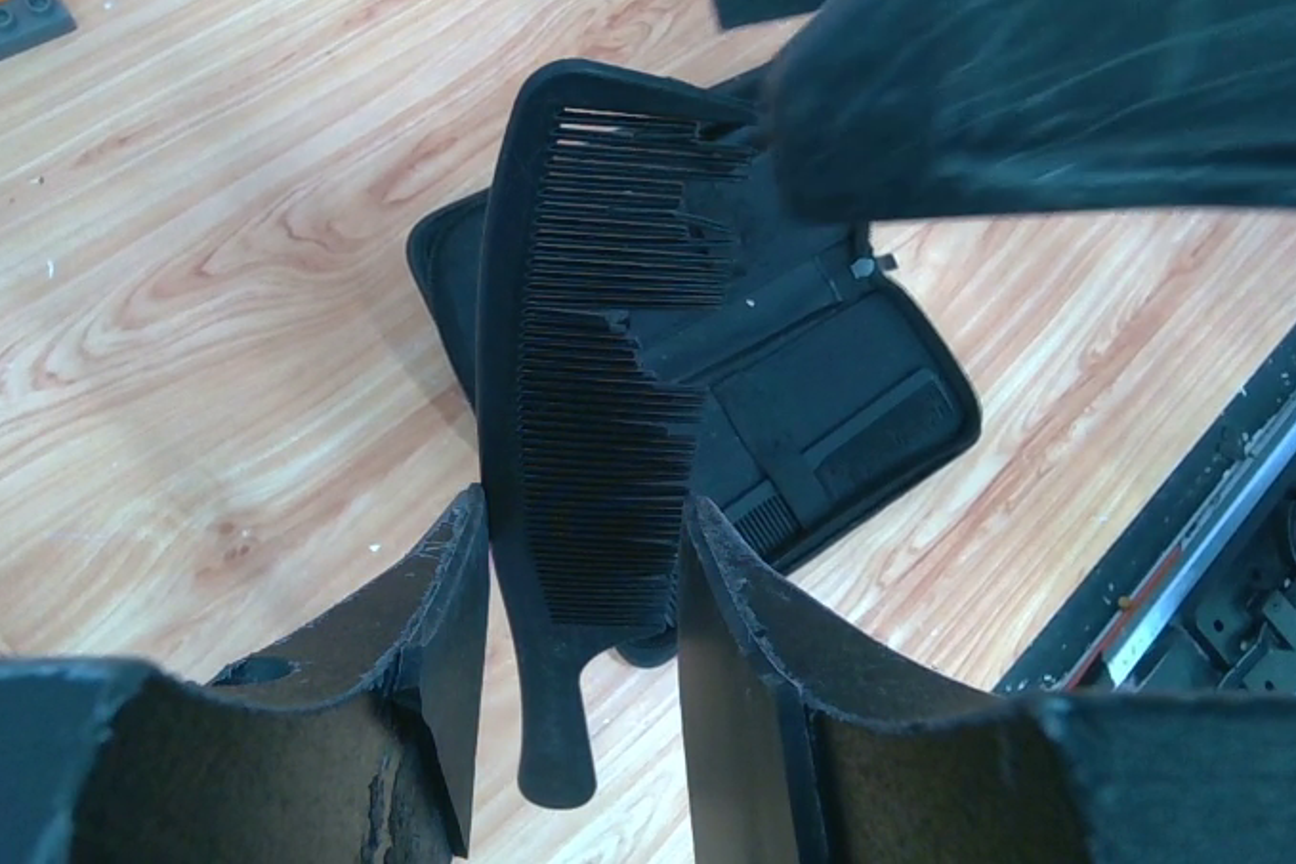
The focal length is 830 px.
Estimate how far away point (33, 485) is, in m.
0.315
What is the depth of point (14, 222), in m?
0.334
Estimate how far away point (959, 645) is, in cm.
39.2
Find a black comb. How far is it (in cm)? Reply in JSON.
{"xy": [600, 248], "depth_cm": 11.0}
